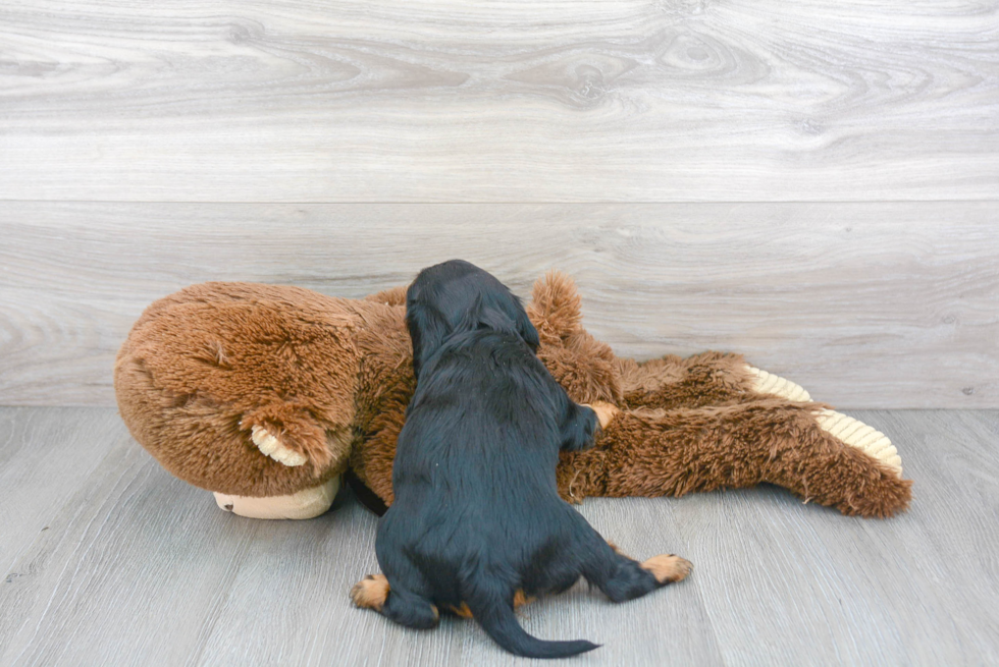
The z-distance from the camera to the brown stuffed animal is 77.6 cm.
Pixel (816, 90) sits 87.2 cm from the camera.
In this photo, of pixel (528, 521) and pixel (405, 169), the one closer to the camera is pixel (528, 521).
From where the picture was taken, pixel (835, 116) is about 88.0 cm away.
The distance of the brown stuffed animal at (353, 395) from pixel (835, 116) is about 49.6 cm.
